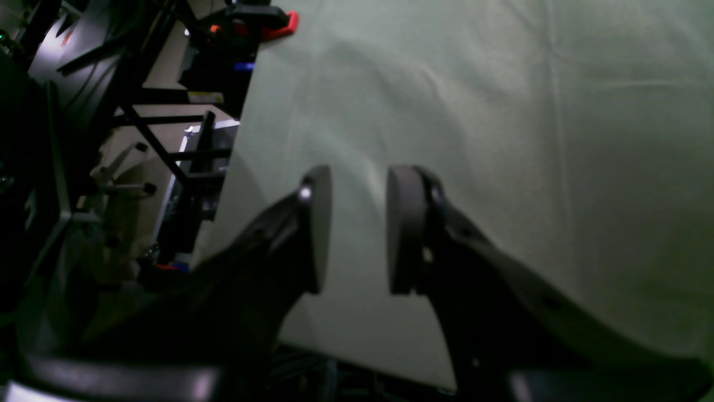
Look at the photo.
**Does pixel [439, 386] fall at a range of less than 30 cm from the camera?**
yes

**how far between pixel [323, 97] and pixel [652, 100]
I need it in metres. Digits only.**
0.274

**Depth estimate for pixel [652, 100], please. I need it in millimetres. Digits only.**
191

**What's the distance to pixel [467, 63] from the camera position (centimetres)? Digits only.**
26.2

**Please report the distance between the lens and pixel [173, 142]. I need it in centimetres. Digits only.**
154.8

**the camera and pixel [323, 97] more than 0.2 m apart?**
yes

